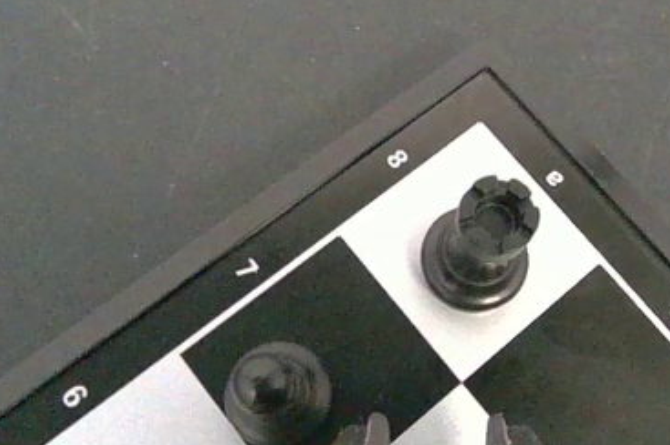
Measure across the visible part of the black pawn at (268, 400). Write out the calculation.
True span ≈ 1.5 cm
Edge pixels: (234, 426), (319, 363)
Span in the image = √((319 − 234)² + (426 − 363)²) = 106 px
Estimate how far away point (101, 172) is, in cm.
13.5
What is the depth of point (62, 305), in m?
0.127
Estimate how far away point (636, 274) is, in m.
0.123
